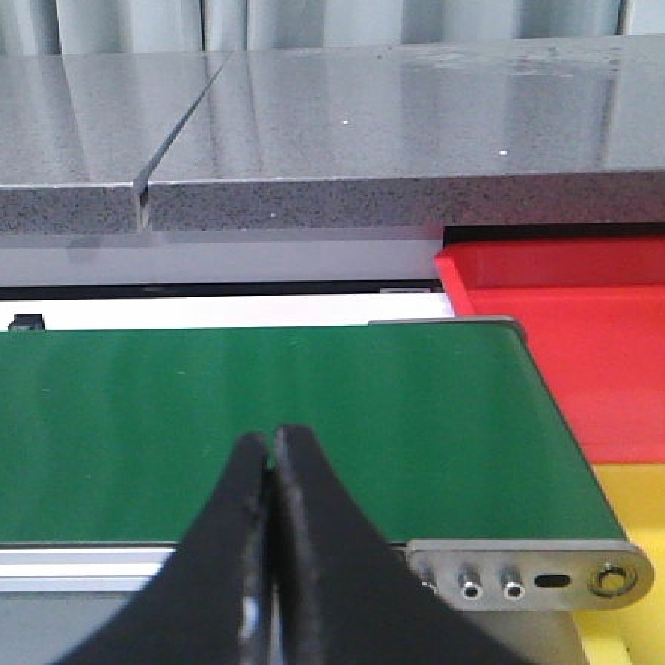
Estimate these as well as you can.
1. The belt at pixel (153, 424) would end up on which side, left or right, if the picture were turned through 360°?
left
2. Which way should the camera pan to bring the belt at pixel (153, 424) to the centre of the view, right or left?
left
